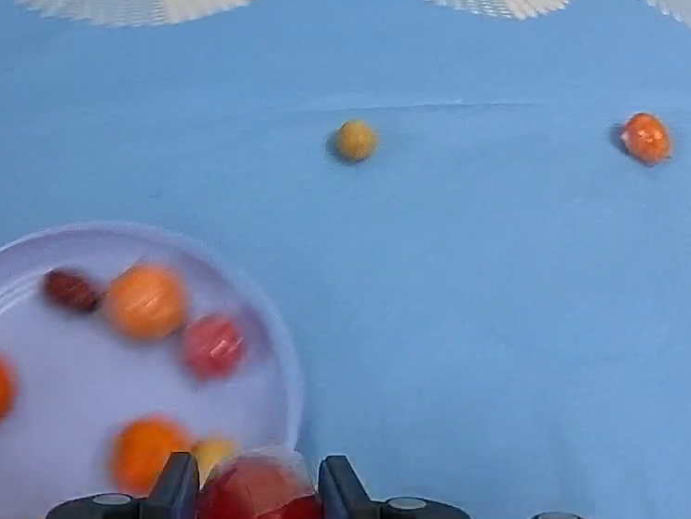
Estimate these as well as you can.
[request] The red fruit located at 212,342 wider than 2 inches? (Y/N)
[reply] N
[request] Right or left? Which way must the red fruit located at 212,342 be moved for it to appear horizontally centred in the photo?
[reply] right
